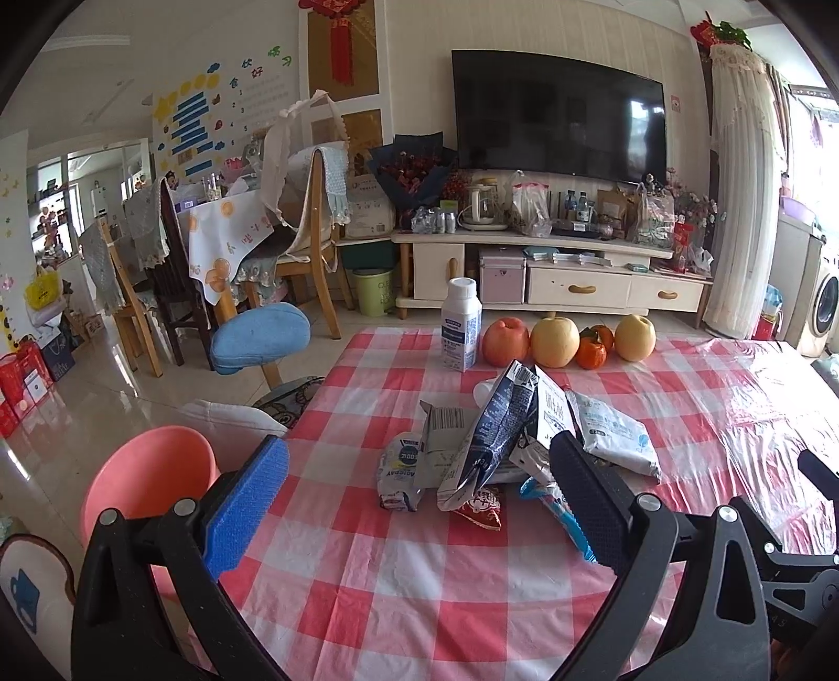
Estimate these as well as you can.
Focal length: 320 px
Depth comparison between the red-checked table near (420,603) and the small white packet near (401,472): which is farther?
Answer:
The small white packet
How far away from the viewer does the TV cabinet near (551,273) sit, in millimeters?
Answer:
1409 mm
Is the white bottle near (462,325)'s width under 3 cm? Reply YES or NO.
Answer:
NO
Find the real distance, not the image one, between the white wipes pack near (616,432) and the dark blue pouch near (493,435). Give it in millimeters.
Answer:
156 mm
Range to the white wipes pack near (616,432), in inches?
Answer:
11.3 in
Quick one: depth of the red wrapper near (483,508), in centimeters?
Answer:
25.3 cm
